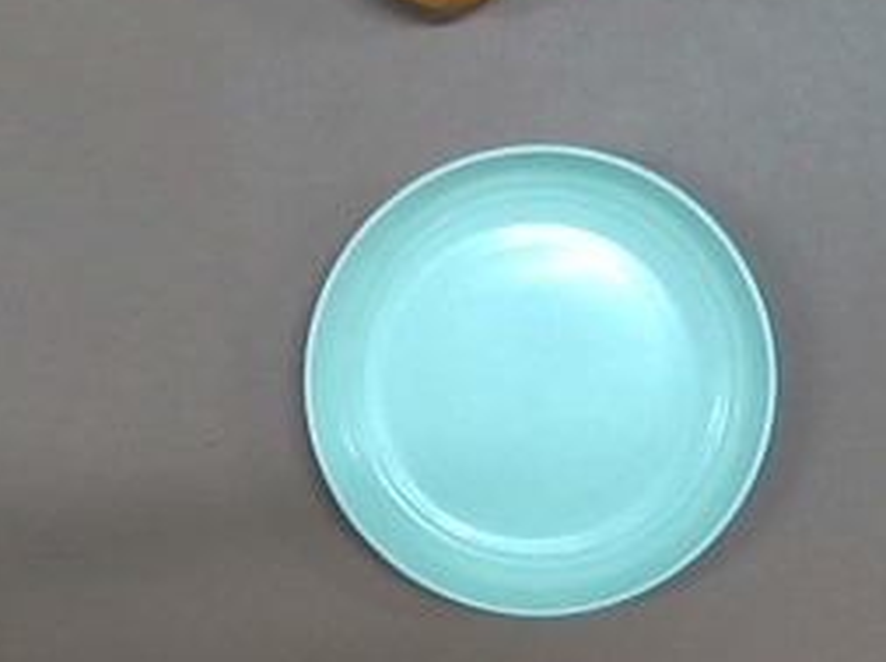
| the green plate - width | 0.199 m |
| the green plate camera depth | 0.584 m |
